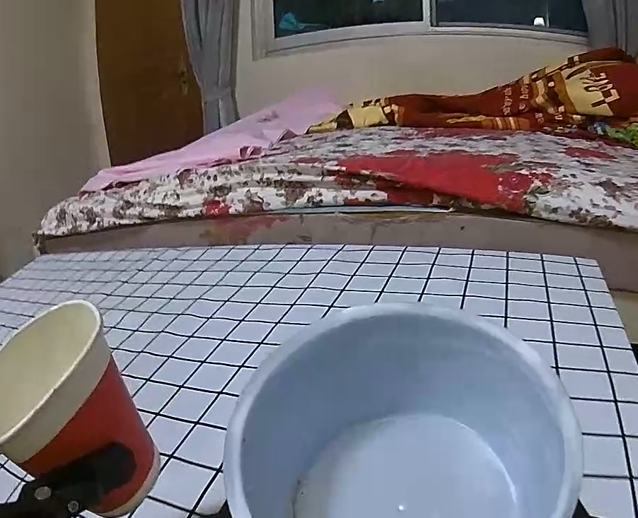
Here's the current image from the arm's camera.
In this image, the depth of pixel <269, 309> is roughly 48 cm.
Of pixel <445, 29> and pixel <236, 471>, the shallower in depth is pixel <236, 471>.
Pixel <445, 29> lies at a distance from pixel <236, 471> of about 218 cm.
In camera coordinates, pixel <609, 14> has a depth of 140 cm.
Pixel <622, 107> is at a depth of 106 cm.
